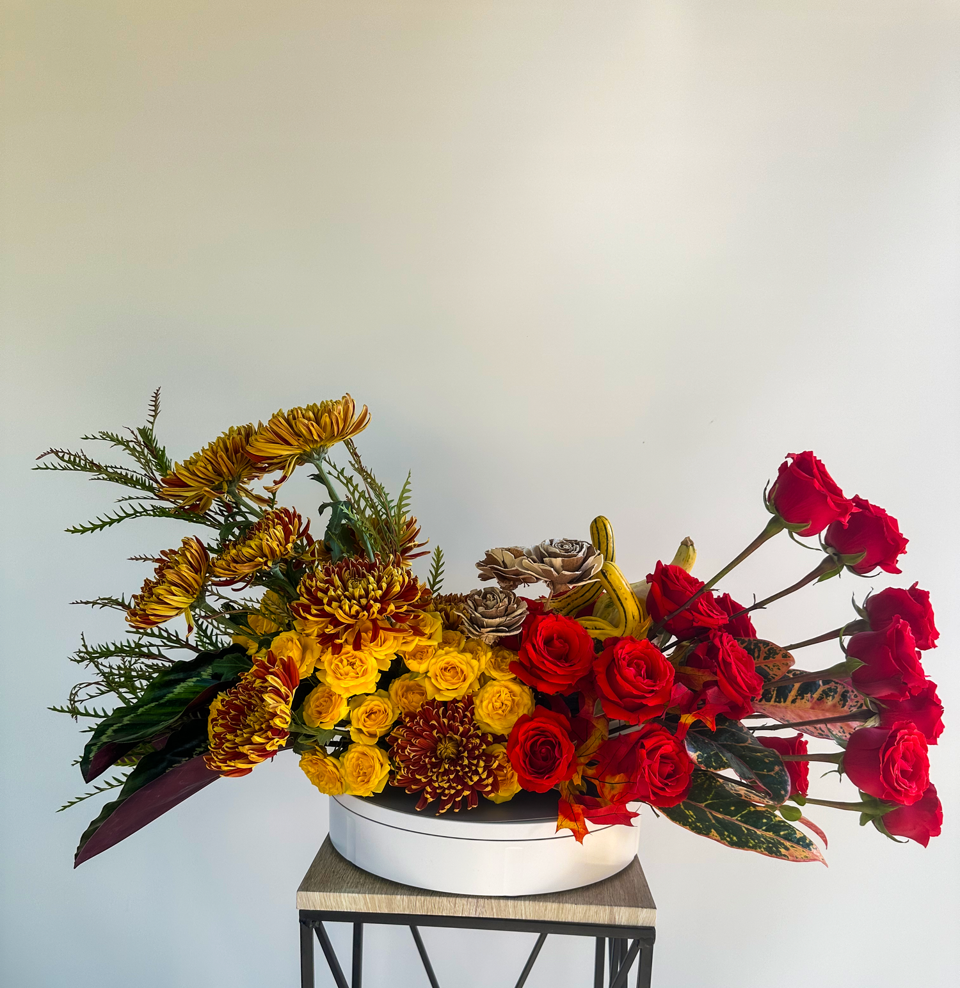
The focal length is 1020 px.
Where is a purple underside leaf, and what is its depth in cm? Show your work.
Location: (148, 805)
Edges: (73, 862), (205, 764)
Apparent size = sqrt((205 - 73)^2 + (862 - 764)^2) = 164 px
Actual size: about 12.3 cm
Depth = focal length * actual size / apparent size = 1020 * 12.3 / 164 = 76.5 cm
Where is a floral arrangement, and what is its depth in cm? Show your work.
Location: (487, 655)
Edges: (93, 599), (936, 710)
Apparent size = sqrt((936 - 93)^2 + (710 - 599)^2) = 850 px
Actual size: about 65.5 cm
Depth = focal length * actual size / apparent size = 1020 * 65.5 / 850 = 78.6 cm
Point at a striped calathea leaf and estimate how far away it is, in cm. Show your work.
Location: (161, 706)
Edges: (80, 766), (242, 649)
Apparent size = sqrt((242 - 80)^2 + (766 - 649)^2) = 200 px
Actual size: about 15.8 cm
Depth = focal length * actual size / apparent size = 1020 * 15.8 / 200 = 80.6 cm
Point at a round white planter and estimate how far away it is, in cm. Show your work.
Location: (475, 846)
Edges: (330, 834), (632, 857)
Apparent size = sqrt((632 - 330)^2 + (857 - 834)^2) = 303 px
Actual size: about 23.8 cm
Depth = focal length * actual size / apparent size = 1020 * 23.8 / 303 = 80.1 cm
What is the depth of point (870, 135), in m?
1.081
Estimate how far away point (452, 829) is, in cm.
79.2
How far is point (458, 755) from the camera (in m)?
0.786
